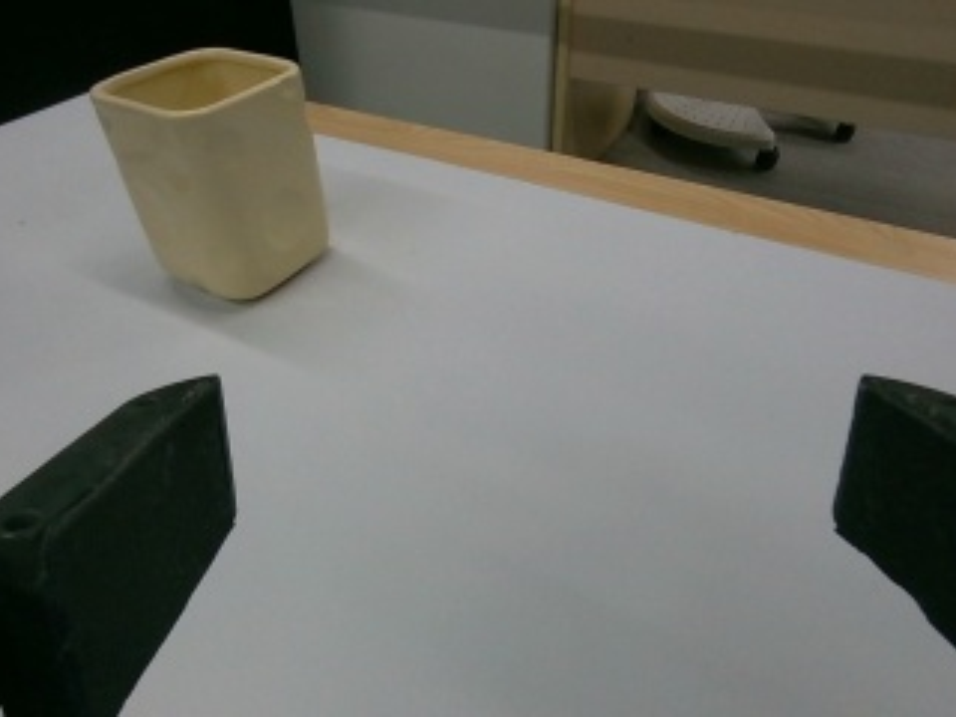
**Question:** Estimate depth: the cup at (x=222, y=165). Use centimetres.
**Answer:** Roughly 30.3 cm from the viewpoint.

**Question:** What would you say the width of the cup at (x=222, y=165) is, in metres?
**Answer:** My estimate is 0.099 m.

